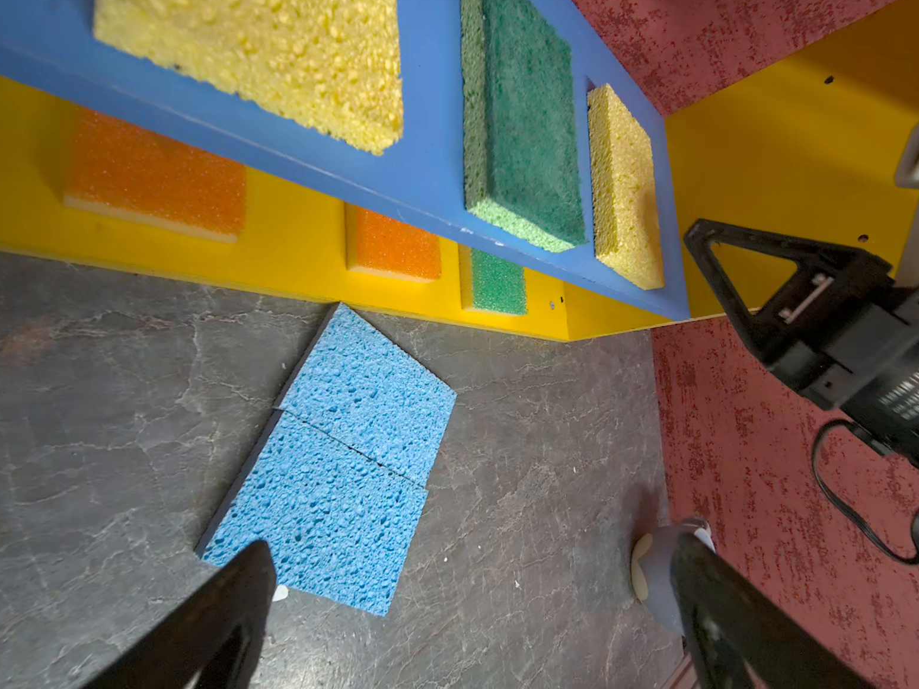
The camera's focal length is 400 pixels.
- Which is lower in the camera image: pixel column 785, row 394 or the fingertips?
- The fingertips
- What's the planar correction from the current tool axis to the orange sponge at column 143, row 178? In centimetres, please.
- Left by 15.1 cm; up by 6.4 cm
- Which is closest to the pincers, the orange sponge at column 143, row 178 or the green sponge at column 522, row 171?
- The green sponge
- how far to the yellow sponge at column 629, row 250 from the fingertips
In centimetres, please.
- Roughly 22.2 cm
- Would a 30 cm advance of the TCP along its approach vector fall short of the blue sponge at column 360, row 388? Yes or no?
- No
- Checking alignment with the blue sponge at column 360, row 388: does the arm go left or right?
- Left
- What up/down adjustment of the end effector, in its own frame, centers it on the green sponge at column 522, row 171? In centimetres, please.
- Up by 6.7 cm
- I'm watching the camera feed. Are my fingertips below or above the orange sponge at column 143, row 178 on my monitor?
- Below
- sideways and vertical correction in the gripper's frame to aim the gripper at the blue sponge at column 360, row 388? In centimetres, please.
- Left by 7.3 cm; down by 6.6 cm
